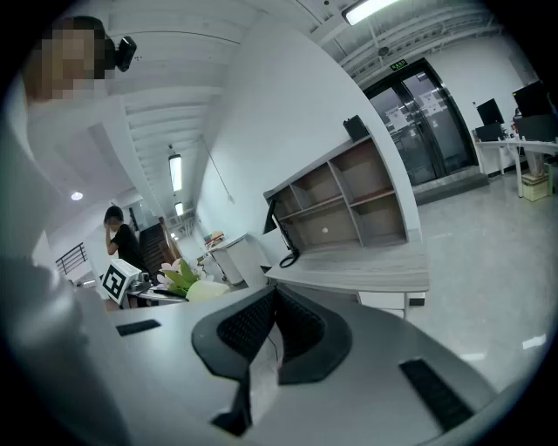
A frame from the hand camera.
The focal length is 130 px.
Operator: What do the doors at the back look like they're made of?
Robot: They look like glass panels in dark frames.
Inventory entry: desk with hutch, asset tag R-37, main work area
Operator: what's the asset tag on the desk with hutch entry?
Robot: The asset tag is R-37.
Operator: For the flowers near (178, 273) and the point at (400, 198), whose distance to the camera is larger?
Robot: the point at (400, 198)
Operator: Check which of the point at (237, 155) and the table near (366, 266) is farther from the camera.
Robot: the point at (237, 155)
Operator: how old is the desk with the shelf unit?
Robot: Can't tell its age from a photo.
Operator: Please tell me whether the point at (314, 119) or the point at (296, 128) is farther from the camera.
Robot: the point at (296, 128)
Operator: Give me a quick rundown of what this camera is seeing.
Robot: It's a fisheye view of an indoor workspace with white walls, strip lights on the ceiling and a pale, shiny floor. A desk with a shelf hutch stands against the wall near the middle, with dark-framed glass doors and monitors to the right. On the left there are people, some flowers and a black-and-white marker, and black gripper jaws show at the bottom.
